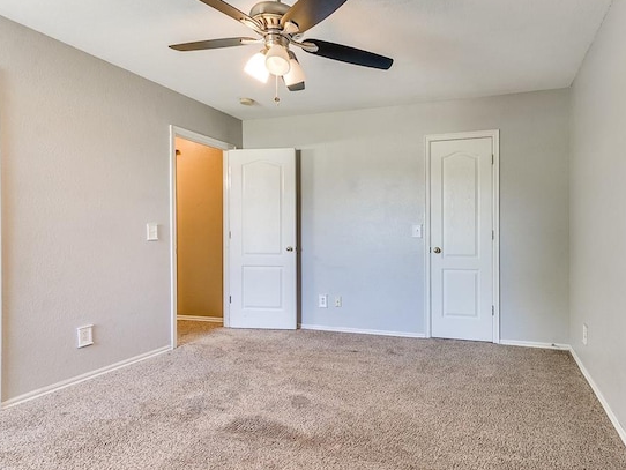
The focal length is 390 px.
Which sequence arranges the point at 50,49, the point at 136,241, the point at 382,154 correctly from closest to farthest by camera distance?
the point at 50,49, the point at 136,241, the point at 382,154

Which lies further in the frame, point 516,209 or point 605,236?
point 516,209

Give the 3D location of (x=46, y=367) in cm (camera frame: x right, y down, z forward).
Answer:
(-174, 87, 267)

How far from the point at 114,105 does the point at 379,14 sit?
2113 millimetres

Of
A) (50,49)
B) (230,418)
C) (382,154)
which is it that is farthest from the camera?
(382,154)

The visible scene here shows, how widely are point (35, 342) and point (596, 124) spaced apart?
389 cm

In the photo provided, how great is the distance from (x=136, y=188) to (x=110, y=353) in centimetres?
132

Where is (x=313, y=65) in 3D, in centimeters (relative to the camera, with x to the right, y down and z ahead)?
(1, -128, 302)

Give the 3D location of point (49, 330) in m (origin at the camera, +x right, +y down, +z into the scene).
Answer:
(-1.73, 0.63, 2.68)

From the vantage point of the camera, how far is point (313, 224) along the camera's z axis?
4.37 meters

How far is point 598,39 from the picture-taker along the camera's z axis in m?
2.41

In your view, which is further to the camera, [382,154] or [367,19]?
[382,154]

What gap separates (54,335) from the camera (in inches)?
107

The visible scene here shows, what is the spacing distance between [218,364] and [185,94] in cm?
246

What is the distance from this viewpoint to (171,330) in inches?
143

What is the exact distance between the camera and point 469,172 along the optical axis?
3750 millimetres

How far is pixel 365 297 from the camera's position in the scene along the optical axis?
4.13 m

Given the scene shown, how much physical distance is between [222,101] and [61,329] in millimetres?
2441

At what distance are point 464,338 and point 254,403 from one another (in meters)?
2.27

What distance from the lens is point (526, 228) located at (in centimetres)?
356

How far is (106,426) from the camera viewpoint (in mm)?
2197

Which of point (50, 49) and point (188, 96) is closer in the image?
point (50, 49)

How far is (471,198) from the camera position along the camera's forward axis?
147 inches
